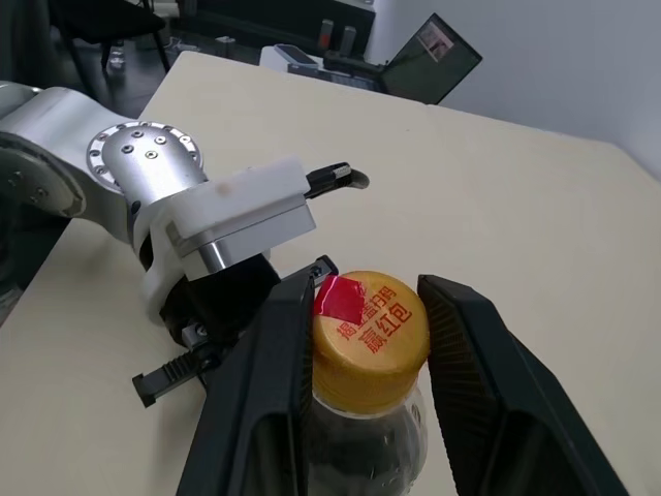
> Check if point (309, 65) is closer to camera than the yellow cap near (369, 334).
no
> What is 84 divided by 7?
84 divided by 7 is 12.
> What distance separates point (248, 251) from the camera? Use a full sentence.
The camera depth at point (248, 251) is 14.0 centimetres.
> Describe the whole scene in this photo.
A gripper with dark fingers is around the top of a clear bottle with a yellow cap, above a pale tabletop. Another robot arm, silver and white with a black attachment, reaches in from the left. Some electronic equipment sits at the far edge of the table, with a chair and a grey wall beyond.
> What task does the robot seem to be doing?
It seems to be gripping a capped bottle by its top.
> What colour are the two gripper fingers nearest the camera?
Black
